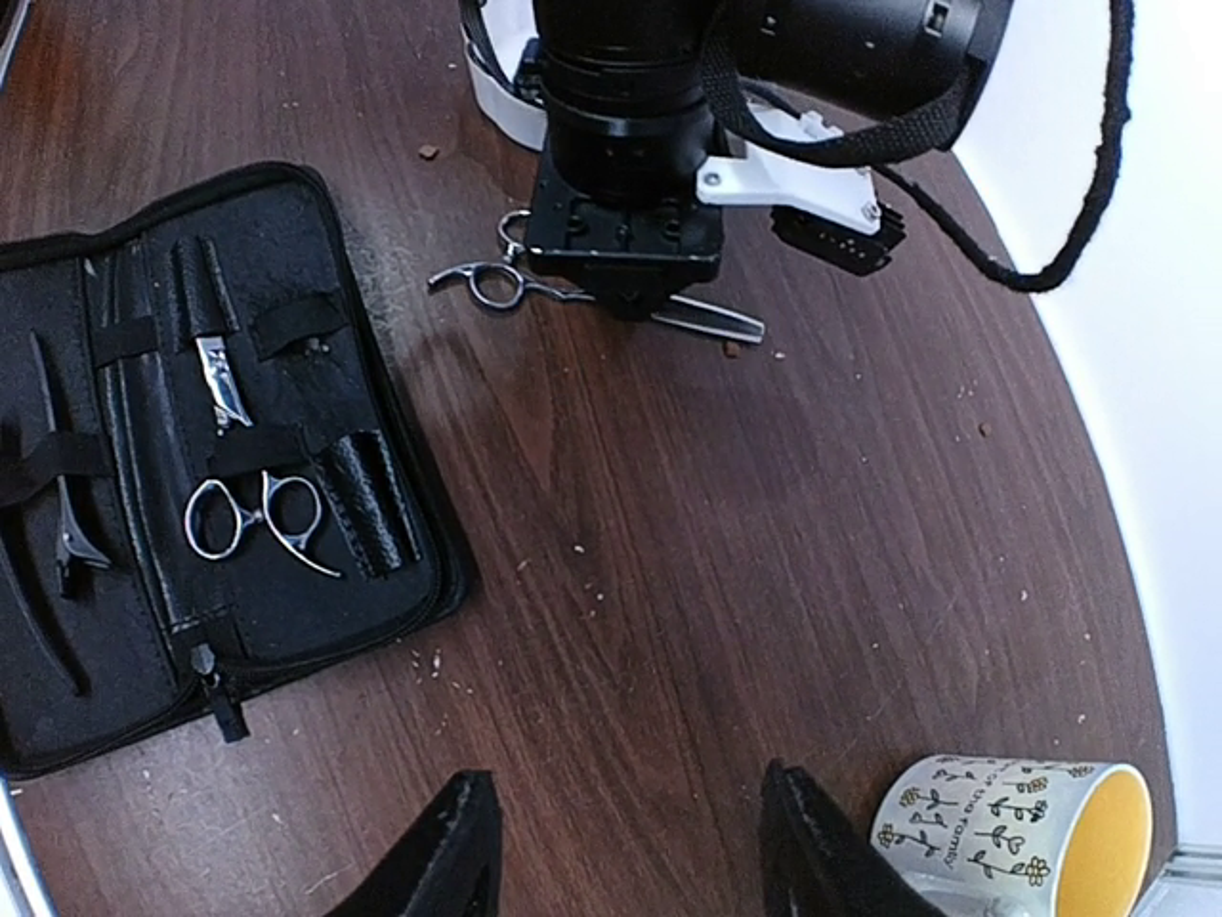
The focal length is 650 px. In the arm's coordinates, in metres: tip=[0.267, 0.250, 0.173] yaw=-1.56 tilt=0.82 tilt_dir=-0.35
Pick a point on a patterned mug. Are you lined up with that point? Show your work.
Patterned mug: at (990, 835)
Spot straight below the gripper: (488, 725)
Error right in the image ~ 0.187 m
Error up in the image ~ -0.061 m
Image right, in the arm's axes = (cos(yaw), sin(yaw)) = (cos(-1.56), sin(-1.56)) = (0.011, -1.000)
Image up, in the arm's axes = (-sin(yaw), cos(yaw)) = (1.000, 0.011)
Move = error right * image right + error up * image up = 0.187 * (0.011, -1.000) + (-0.061) * (1.000, 0.011) = (-0.059, -0.188) m
Target = tip + move = (0.267, 0.250) + (-0.059, -0.188) = (0.208, 0.062) m
Length of the move = sqrt((-0.059)**2 + (-0.188)**2) = 0.197 m
Lined up (within 0.02 m)? 0.197 >= 0.02, so no
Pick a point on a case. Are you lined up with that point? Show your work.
Case: at (134, 635)
Spot straight below the gripper: (488, 725)
Error right in the image ~ -0.142 m
Error up in the image ~ 0.023 m
Image right, in the arm's axes = (cos(yaw), sin(yaw)) = (cos(-1.56), sin(-1.56)) = (0.011, -1.000)
Image up, in the arm's axes = (-sin(yaw), cos(yaw)) = (1.000, 0.011)
Move = error right * image right + error up * image up = -0.142 * (0.011, -1.000) + 0.023 * (1.000, 0.011) = (0.021, 0.142) m
Target = tip + move = (0.267, 0.250) + (0.021, 0.142) = (0.288, 0.392) m
Length of the move = sqrt(0.021**2 + 0.142**2) = 0.144 m
Lined up (within 0.02 m)? 0.144 >= 0.02, so no
